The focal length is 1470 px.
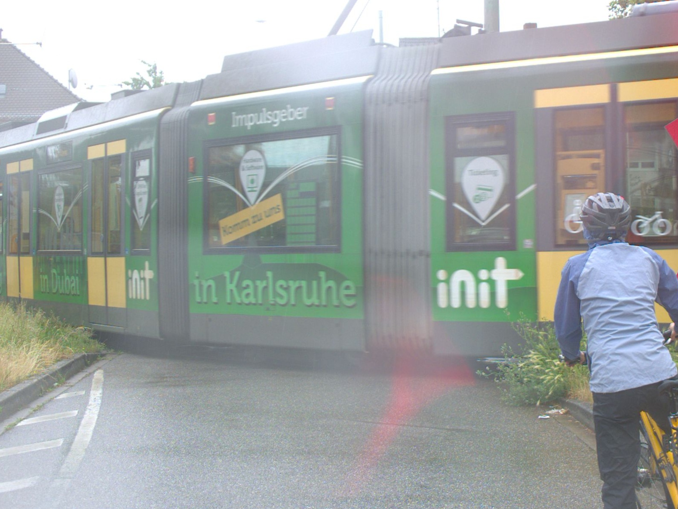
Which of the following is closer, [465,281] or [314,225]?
[465,281]

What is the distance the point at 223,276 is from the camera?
53.6 ft

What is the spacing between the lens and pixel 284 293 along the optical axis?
15.6 meters

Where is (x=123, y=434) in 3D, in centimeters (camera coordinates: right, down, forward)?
(-161, 133, 1098)

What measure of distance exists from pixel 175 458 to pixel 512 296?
4.73 m

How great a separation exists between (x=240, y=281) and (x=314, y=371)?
1347mm

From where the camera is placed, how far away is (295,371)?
1563 centimetres

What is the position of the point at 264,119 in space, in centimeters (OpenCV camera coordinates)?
(-80, -145, 1587)

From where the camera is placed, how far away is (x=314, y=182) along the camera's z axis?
602 inches

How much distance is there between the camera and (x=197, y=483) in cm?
886

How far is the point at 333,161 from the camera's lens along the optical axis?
49.3 feet

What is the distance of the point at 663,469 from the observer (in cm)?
643

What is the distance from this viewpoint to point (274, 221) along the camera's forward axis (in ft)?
51.7

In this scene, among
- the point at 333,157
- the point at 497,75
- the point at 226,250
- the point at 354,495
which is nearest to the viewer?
the point at 354,495

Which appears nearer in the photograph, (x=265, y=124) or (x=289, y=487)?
(x=289, y=487)

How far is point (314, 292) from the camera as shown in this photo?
50.0ft

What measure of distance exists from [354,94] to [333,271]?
178 centimetres

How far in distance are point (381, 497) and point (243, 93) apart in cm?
861

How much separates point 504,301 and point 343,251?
1.92 meters

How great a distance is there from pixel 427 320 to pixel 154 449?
4625 mm

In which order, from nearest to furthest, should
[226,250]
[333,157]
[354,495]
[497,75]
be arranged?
1. [354,495]
2. [497,75]
3. [333,157]
4. [226,250]

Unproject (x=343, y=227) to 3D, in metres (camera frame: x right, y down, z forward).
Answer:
(0.04, -0.27, 14.79)

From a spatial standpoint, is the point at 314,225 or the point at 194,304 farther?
the point at 194,304
